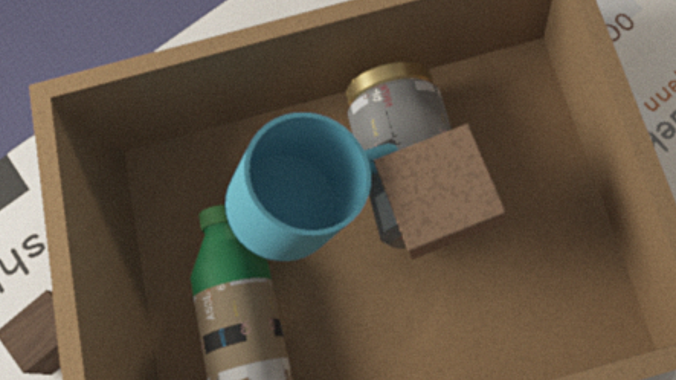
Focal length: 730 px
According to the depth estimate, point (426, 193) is 0.47 m from the camera.
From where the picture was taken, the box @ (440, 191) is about 0.47 m away.
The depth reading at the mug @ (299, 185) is 0.54 m.
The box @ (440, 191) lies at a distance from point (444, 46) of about 0.17 m.
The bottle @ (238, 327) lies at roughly 0.53 m from the camera.
